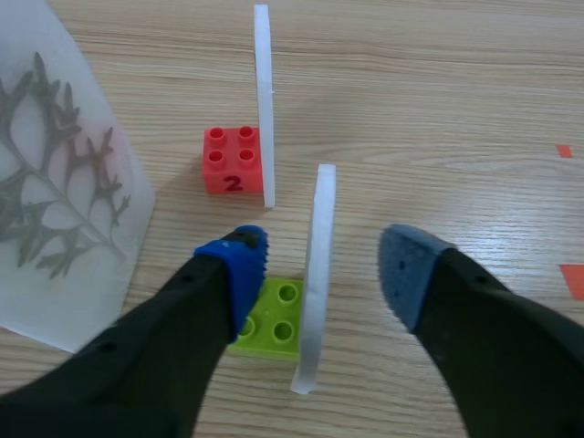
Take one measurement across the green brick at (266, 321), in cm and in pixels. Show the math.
Real span ≈ 3.2 cm
Opposite edges: (263, 356), (270, 278)
Span in the image = √((270 − 263)² + (356 − 278)²) = 78 px
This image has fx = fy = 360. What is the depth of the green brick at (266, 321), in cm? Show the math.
Depth = focal length × real span ÷ span in the image = 360 × 3.2 ÷ 78 = 14.8 cm
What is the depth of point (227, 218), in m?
0.193
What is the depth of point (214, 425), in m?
0.147
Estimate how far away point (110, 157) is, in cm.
14.3
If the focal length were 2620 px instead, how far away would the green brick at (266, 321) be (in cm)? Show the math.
Depth = focal length × real span ÷ span in the image = 2620 × 3.2 ÷ 78 = 107.5 cm
